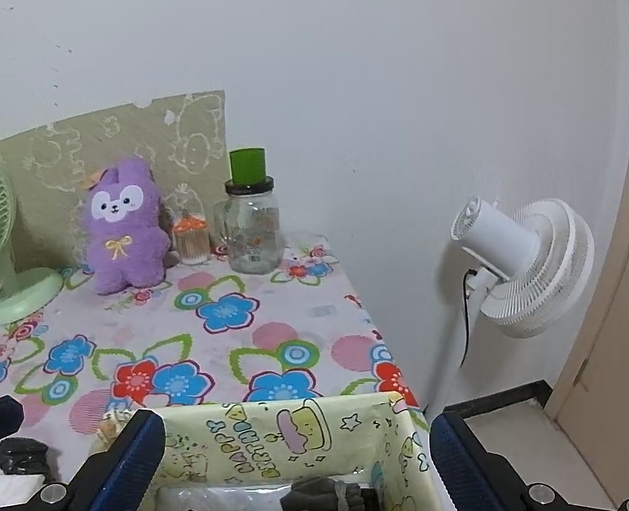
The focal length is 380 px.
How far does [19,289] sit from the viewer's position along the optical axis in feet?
1.647

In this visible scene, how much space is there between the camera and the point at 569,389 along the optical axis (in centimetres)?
101.9

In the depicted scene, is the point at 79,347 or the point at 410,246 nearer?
the point at 79,347

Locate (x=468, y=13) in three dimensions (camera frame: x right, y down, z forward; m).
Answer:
(0.306, -0.495, 0.592)

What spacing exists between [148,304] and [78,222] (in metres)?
0.271

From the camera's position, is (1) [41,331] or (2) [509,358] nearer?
(1) [41,331]

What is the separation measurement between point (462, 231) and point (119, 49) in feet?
2.208

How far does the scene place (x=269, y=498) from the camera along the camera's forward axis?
23.1 cm

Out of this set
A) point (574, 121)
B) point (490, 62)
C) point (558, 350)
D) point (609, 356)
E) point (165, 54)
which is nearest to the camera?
point (165, 54)

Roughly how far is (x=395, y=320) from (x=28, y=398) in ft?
2.461

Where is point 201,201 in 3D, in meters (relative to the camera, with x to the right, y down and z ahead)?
(-0.200, -0.101, 0.653)

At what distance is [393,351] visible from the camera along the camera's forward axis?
896mm

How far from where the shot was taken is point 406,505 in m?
0.172

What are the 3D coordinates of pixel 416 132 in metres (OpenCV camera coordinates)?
(0.196, -0.240, 0.682)

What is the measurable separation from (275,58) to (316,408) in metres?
0.568

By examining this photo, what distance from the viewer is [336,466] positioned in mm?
234

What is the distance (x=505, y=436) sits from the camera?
1054 mm

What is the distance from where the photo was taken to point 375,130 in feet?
2.185

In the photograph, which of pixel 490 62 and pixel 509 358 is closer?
pixel 490 62

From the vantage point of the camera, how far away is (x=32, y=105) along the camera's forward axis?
49.5 centimetres

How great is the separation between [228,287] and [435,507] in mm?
438

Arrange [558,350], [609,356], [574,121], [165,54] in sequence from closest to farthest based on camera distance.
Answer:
[165,54], [574,121], [609,356], [558,350]

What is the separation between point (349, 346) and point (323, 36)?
1.681ft
